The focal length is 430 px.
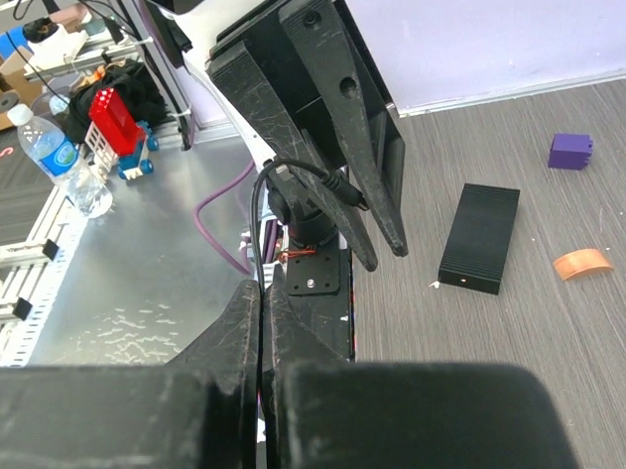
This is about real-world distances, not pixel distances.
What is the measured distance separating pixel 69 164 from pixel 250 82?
584 mm

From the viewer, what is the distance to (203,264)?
619mm

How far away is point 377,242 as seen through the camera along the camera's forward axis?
1.917 ft

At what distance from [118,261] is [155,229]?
0.254ft

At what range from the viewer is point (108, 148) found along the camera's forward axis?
735 mm

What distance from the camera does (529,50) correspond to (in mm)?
717

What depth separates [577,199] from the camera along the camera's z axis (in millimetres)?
558

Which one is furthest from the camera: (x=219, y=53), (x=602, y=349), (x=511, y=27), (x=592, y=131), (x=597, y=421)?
(x=511, y=27)

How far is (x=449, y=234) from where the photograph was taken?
0.535m

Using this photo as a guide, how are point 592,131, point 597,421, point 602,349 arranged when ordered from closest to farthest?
point 597,421
point 602,349
point 592,131

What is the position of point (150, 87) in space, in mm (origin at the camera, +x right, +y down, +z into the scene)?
(-329, -296, 839)

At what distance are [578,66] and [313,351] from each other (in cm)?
79.8

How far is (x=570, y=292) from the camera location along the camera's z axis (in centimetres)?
48.9

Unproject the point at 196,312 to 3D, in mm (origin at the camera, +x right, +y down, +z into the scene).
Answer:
(-158, 106, 568)

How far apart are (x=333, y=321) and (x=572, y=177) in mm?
359

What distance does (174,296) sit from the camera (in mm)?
594

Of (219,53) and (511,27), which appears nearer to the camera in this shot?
(219,53)

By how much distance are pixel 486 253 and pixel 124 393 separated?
0.522m

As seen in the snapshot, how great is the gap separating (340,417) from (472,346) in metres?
0.484

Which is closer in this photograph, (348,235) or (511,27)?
(348,235)

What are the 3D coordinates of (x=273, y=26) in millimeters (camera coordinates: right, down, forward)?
(-18, -94, 192)

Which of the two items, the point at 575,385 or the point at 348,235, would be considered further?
the point at 575,385

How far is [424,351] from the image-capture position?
0.481m
